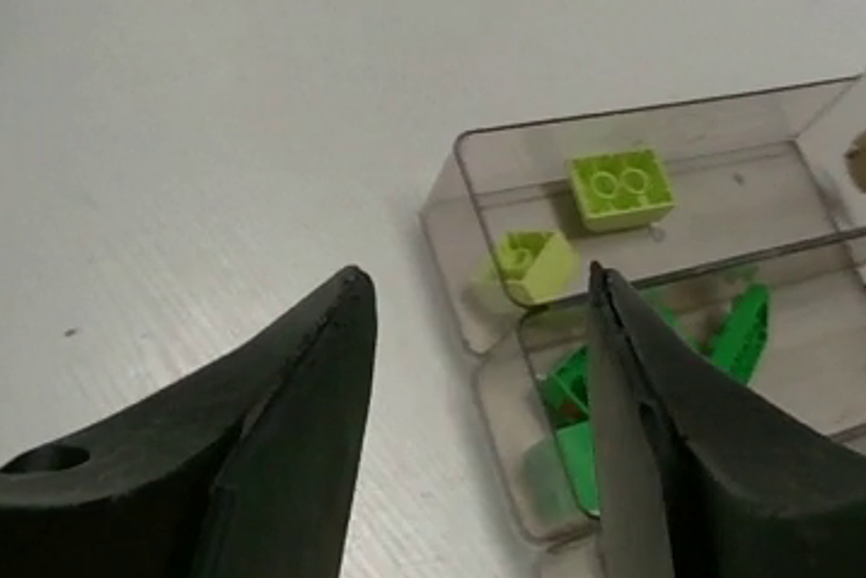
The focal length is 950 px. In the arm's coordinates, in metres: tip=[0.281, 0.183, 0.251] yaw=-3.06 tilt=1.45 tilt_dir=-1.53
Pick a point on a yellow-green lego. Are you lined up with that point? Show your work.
Yellow-green lego: at (622, 189)
Spot straight below the gripper: (287, 561)
Offset right in the image ≈ 0.128 m
Offset up in the image ≈ 0.167 m
Image right, in the arm's axes = (cos(yaw), sin(yaw)) = (cos(-3.06), sin(-3.06)) = (-0.997, -0.082)
Image up, in the arm's axes = (-sin(yaw), cos(yaw)) = (0.082, -0.997)
Move = offset right × image right + offset up × image up = 0.128 × (-0.997, -0.082) + 0.167 × (0.082, -0.997) = (-0.114, -0.177) m
Target = tip + move = (0.281, 0.183) + (-0.114, -0.177) = (0.167, 0.006) m
Distance to move = √((-0.114)² + (-0.177)²) = 0.211 m
Lined up (within 0.02 m)? 0.211 ≥ 0.02, so no
